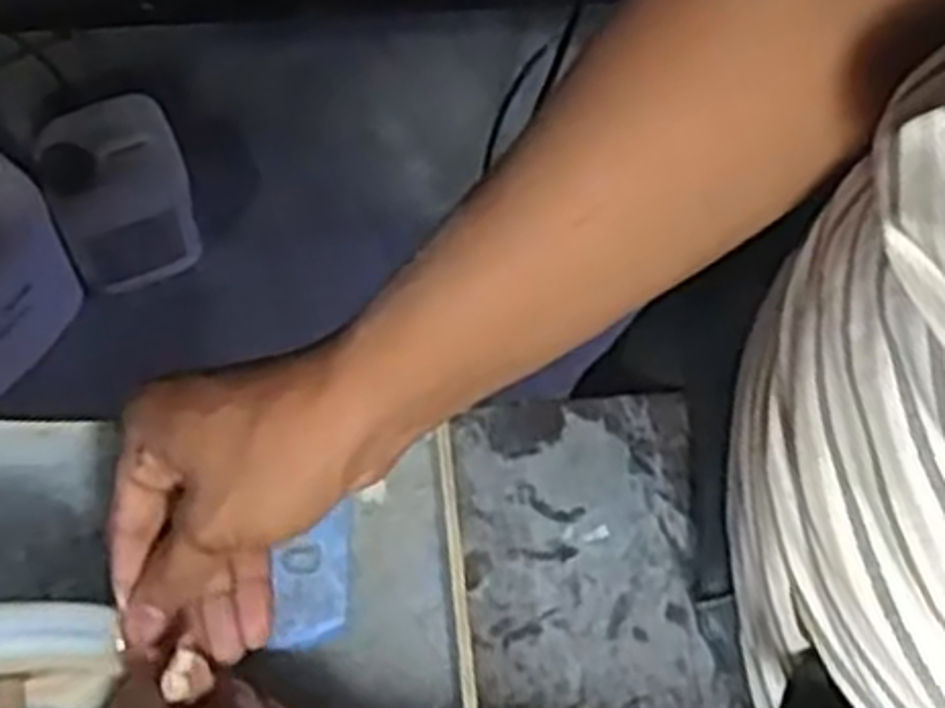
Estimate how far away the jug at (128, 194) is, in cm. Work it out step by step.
Opposite edges: (85, 105), (154, 286)
Real size ≈ 20.6 cm
Size in the image = sqrt((154 - 85)^2 + (286 - 105)^2) = 194 px
Focal length ≈ 1320 px
Distance = focal length * real size / size in the image = 1320 * 20.6 / 194 = 140.2 cm
